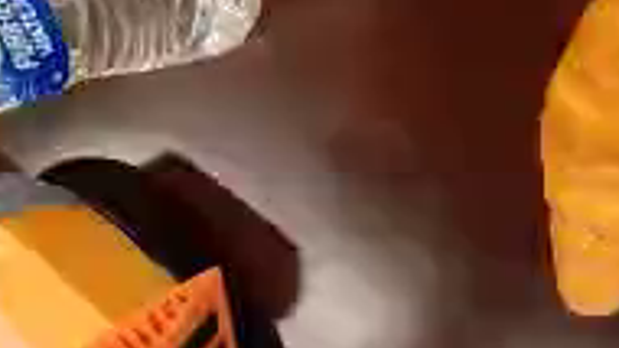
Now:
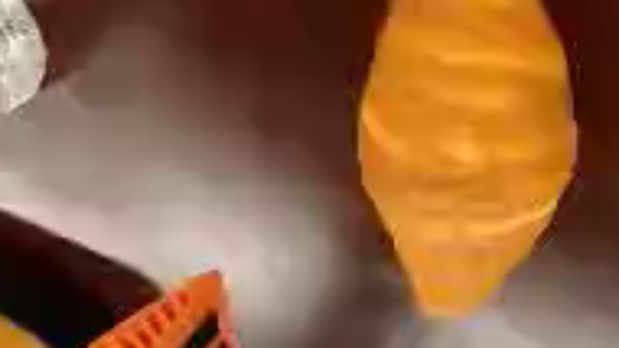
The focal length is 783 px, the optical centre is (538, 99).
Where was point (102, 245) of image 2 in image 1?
[258, 202]
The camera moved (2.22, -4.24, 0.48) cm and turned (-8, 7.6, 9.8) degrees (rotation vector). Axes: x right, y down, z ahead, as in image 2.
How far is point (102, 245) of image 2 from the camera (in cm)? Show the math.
In image 1: (258, 202)
Lens distortion: small
Without the rotation = (258, 202) rotated by (8, -7.6, -9.8) degrees = (153, 152)
Shift in y = 152 − 245 = -93 px
Pixels from centre = 152 − 99 = 53 px
Depth = (focal length × move down − pixels from centre × move ahead) / shift = (783 × (-4.24) − 53 × 0.48) / (-93) = (-3319.92 − 25.44) / (-93) = -3345.36 / (-93) = 36.0 cm
